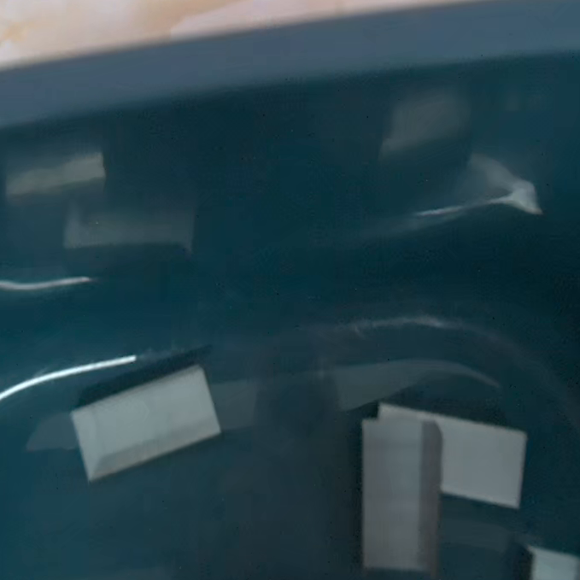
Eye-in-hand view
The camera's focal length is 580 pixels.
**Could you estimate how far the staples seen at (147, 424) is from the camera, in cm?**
10.7 centimeters

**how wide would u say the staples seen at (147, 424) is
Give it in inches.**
0.5 inches

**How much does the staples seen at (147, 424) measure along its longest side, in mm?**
26 millimeters

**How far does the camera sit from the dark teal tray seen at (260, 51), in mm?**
50 millimeters

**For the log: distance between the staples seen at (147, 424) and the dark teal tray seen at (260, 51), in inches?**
2.9 inches

